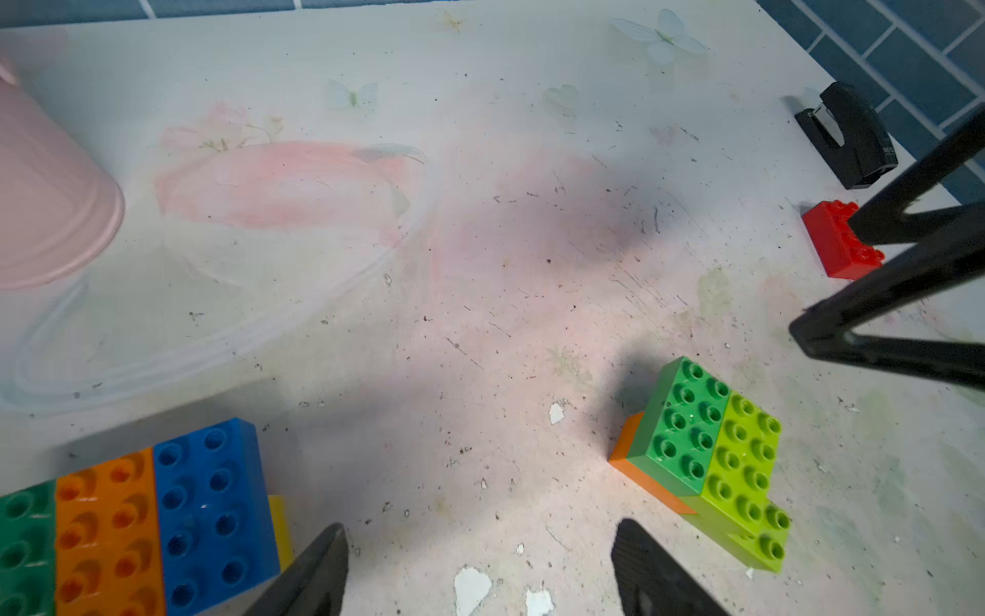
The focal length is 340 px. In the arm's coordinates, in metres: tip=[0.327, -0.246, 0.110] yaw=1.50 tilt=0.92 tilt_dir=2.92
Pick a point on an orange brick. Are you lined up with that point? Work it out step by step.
Orange brick: pixel (653, 485)
Where the gripper would land if lowered vertically: (447, 514)
Error right in the picture ~ 0.114 m
Error up in the picture ~ 0.012 m
Picture right, in the arm's axes = (cos(yaw), sin(yaw)) = (cos(1.50), sin(1.50)) = (0.071, 0.997)
Picture up, in the arm's axes = (-sin(yaw), cos(yaw)) = (-0.997, 0.071)
Move = error right * picture right + error up * picture up = 0.114 * (0.071, 0.997) + 0.012 * (-0.997, 0.071) = (-0.004, 0.115) m
Target = tip + move = (0.327, -0.246) + (-0.004, 0.115) = (0.323, -0.131) m
Distance to move = sqrt((-0.004)**2 + 0.115**2) = 0.115 m
Lined up (within 0.02 m)? 0.115 >= 0.02, so no
